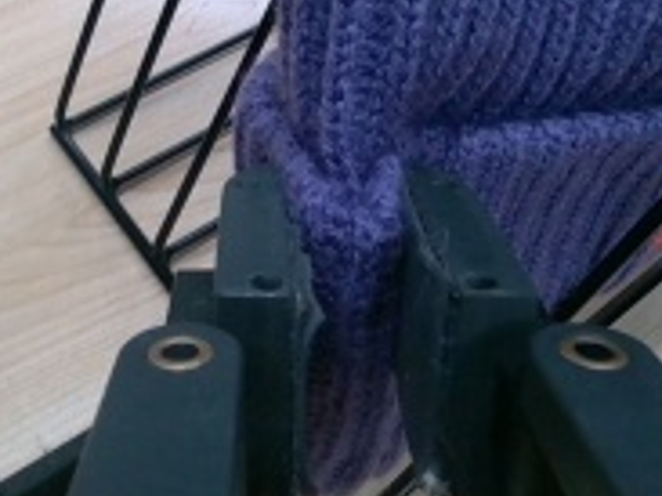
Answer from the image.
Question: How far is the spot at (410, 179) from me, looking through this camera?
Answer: 9.2cm

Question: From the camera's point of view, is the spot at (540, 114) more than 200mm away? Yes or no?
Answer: No

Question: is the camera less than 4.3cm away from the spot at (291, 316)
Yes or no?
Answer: No

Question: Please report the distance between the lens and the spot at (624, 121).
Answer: 10.4cm

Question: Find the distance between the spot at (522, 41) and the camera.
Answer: 9.3cm

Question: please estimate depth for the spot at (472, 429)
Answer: 7.8cm

